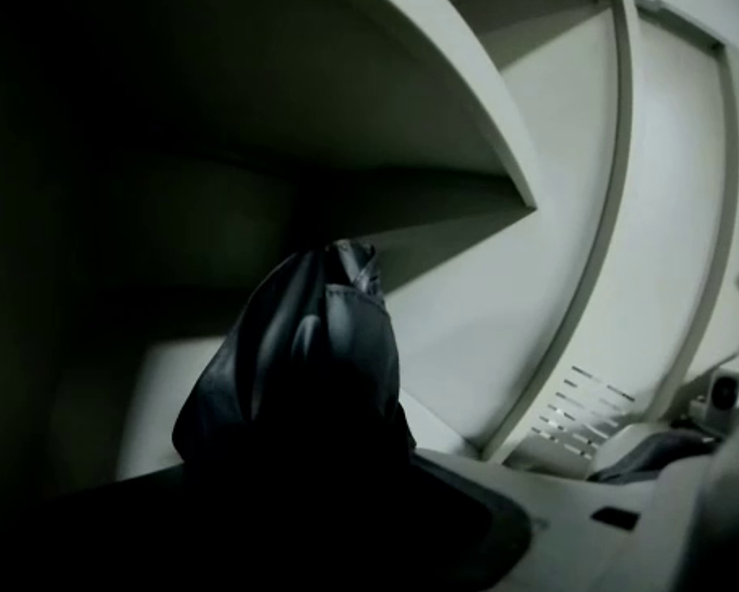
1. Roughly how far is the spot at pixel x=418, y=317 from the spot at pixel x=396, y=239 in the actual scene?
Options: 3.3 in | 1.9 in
3.3 in
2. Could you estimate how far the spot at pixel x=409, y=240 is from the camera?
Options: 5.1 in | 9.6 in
9.6 in
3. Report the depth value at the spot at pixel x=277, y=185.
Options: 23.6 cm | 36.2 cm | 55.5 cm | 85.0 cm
36.2 cm
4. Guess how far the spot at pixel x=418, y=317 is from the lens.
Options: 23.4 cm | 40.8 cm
23.4 cm
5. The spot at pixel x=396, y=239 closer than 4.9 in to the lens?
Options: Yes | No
No
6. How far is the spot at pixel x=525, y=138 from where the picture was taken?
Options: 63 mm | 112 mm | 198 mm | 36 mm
112 mm
